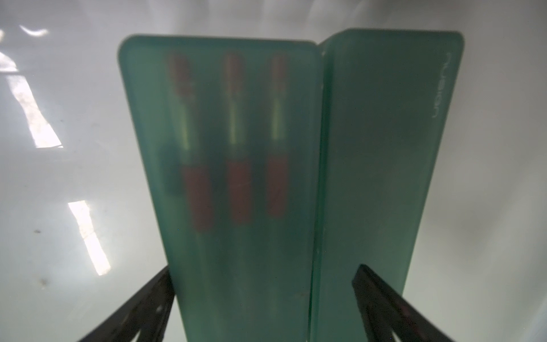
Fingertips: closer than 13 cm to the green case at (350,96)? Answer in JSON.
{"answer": true}

